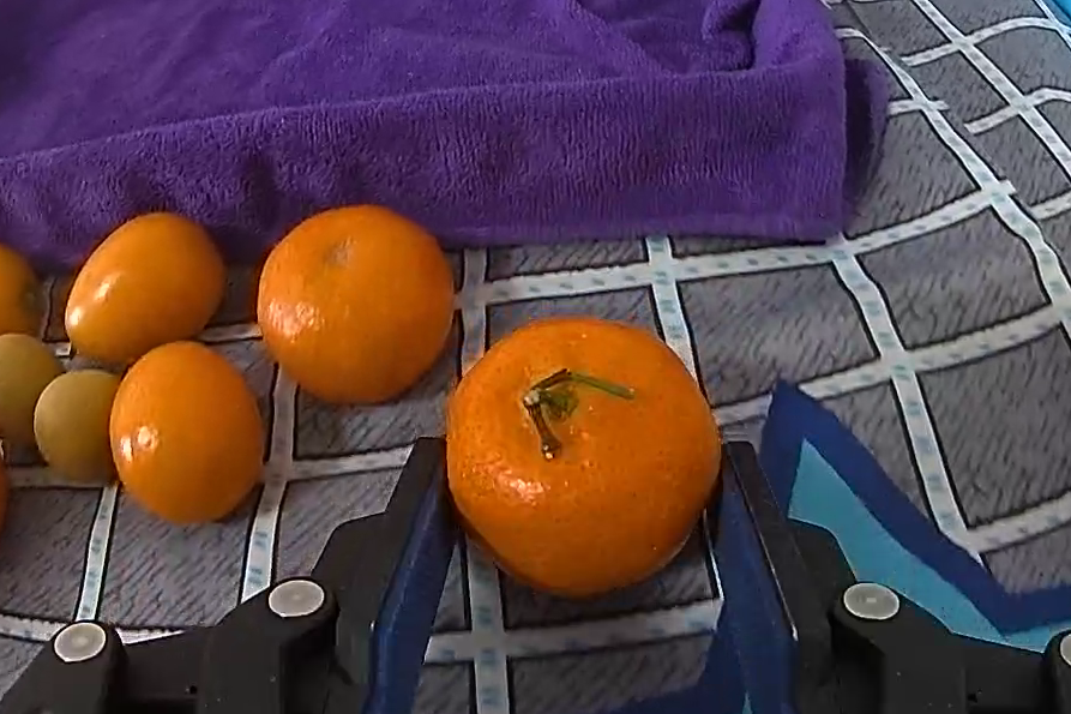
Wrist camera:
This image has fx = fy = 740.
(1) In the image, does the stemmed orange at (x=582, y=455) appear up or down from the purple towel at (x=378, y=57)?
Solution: down
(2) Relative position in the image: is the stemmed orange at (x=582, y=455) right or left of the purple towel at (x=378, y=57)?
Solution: right
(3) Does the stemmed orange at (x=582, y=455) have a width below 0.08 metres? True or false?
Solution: true
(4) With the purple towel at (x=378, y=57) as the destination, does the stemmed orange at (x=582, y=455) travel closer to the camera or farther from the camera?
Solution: farther
